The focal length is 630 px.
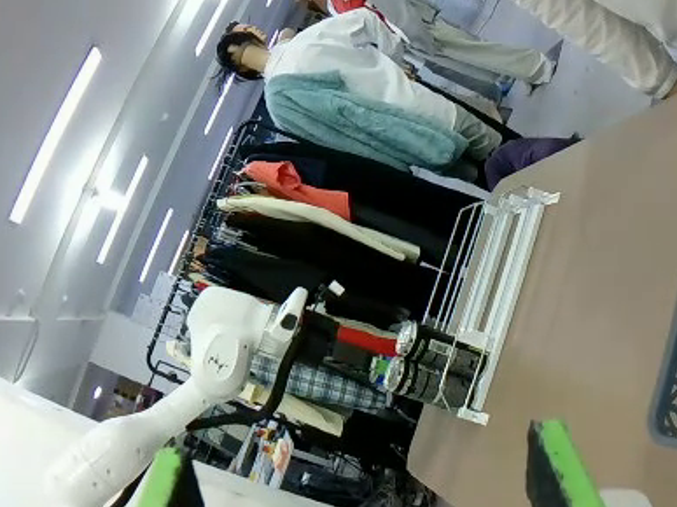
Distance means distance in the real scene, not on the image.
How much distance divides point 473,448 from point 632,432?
35.1cm

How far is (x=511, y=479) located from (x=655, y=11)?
23.43 inches

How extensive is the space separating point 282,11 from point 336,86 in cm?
372.5

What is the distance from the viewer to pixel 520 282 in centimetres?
94.3

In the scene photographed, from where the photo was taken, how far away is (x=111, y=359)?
4.485 m

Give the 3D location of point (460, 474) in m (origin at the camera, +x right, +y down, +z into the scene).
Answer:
(0.181, 0.335, 0.903)

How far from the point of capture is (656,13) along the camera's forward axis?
607 millimetres

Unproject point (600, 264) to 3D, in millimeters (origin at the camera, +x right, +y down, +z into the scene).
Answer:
(326, 16, 743)

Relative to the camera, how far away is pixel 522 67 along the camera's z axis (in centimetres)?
287.8

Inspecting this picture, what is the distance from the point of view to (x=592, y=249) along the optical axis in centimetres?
77.7

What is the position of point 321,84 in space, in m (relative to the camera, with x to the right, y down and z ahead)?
(-0.049, -0.449, 1.647)

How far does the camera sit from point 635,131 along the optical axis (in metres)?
0.755

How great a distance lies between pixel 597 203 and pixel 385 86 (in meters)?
0.973

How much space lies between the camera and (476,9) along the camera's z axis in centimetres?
429.4

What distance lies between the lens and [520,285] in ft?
3.087

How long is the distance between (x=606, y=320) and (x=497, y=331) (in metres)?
0.273

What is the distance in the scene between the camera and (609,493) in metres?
0.563
